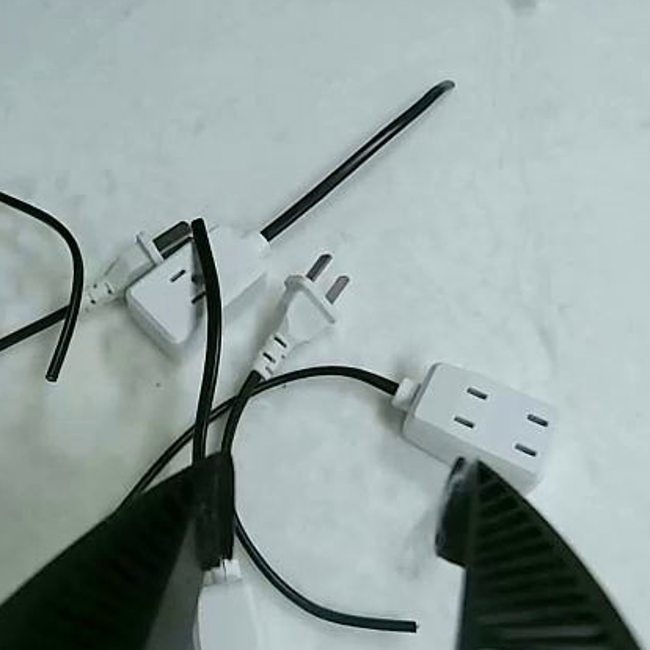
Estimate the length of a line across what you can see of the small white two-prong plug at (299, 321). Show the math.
Real span ~ 1.8 cm
Edges: (281, 300), (314, 338)
Span in pixels = sqrt((314 - 281)**2 + (338 - 300)**2) = 50 px
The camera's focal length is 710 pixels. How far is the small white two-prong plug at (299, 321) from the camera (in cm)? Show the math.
Depth = focal length * real span / span in pixels = 710 * 1.8 / 50 = 25.6 cm
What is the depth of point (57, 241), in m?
0.284
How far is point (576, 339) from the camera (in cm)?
26.6
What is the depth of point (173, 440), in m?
0.253
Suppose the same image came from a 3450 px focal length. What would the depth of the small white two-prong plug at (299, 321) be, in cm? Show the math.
Depth = focal length * real span / span in pixels = 3450 * 1.8 / 50 = 124.2 cm
